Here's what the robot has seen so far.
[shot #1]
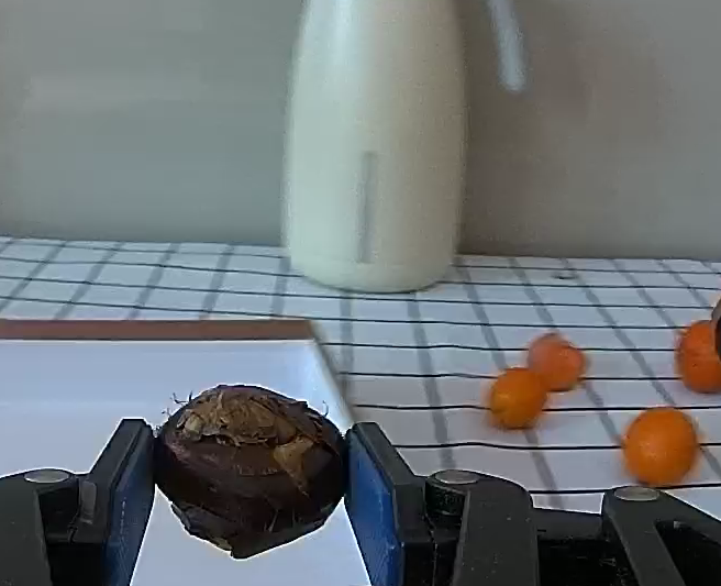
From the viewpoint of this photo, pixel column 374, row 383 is 48.4 cm away.
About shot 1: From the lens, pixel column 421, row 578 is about 10.5 cm away.
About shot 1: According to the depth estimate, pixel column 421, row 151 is 58.8 cm from the camera.
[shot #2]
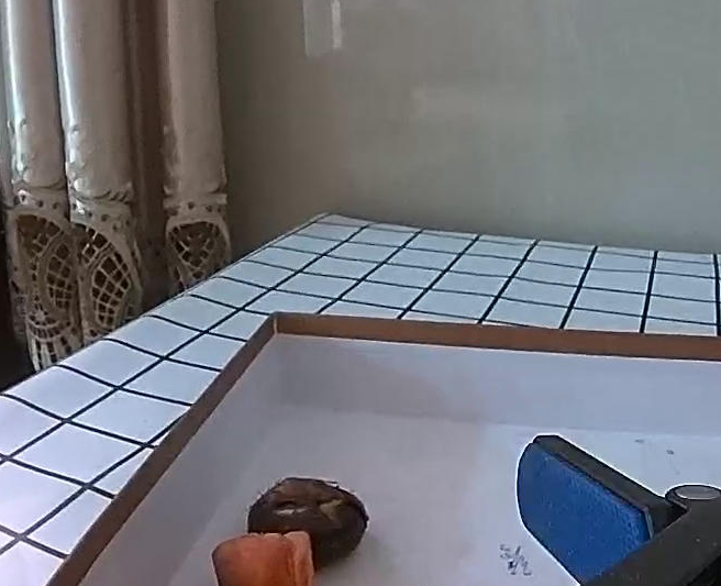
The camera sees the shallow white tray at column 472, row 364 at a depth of 36.0 cm.
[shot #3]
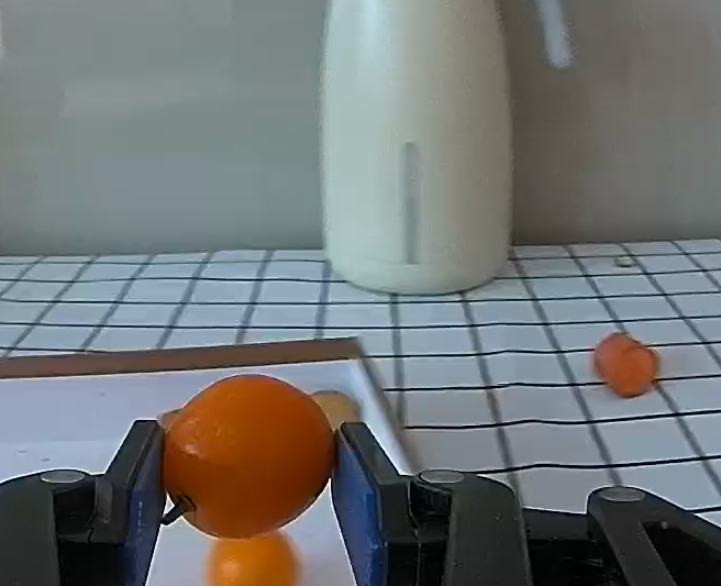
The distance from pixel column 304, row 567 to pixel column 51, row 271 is 41.3 cm.
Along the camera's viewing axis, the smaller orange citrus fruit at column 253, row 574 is 27.0 cm out.
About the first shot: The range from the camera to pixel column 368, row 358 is 51.4 cm.
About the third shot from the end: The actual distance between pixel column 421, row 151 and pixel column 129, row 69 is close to 27.4 cm.
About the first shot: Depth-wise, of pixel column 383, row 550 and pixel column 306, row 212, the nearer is pixel column 383, row 550.
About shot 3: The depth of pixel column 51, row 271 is 62.6 cm.
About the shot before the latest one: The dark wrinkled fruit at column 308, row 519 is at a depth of 26.7 cm.
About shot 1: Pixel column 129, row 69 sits 67.5 cm from the camera.
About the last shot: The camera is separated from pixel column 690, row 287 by 56.9 cm.
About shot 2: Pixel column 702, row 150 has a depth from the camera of 60.9 cm.
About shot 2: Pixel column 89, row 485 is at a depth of 32.1 cm.
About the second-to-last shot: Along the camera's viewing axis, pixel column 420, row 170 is 70.9 cm out.
